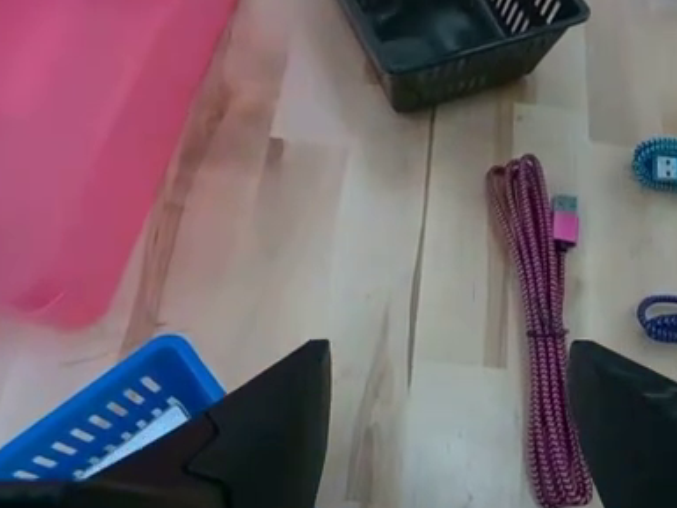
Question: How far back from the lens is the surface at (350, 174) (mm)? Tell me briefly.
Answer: Roughly 302 mm.

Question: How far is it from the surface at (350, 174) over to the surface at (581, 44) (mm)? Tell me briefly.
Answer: Roughly 169 mm.

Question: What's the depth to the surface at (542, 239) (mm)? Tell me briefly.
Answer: 271 mm or so.

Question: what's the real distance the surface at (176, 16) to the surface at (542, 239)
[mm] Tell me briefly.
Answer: 203 mm or so.

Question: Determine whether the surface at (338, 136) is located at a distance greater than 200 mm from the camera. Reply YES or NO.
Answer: YES.

